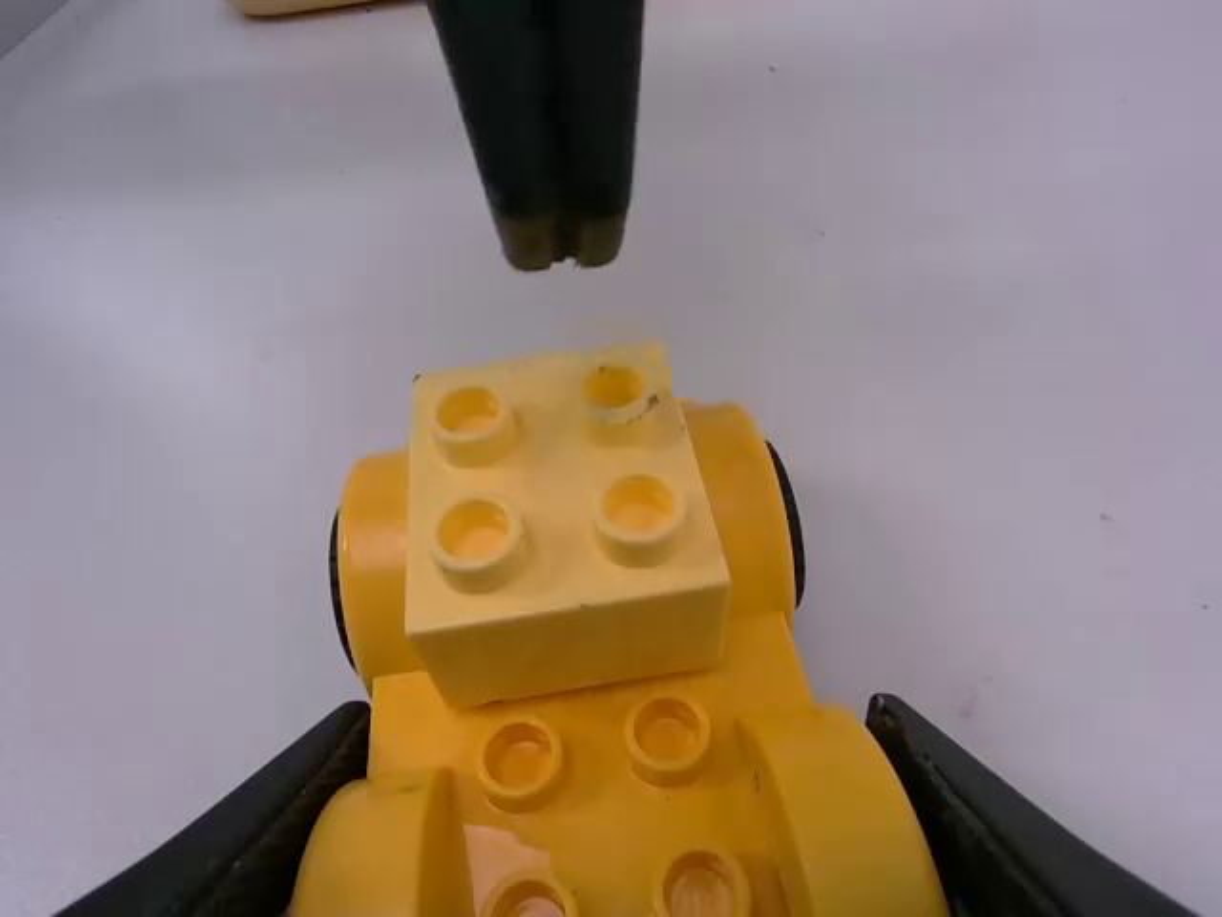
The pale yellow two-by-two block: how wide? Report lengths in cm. 3.3cm
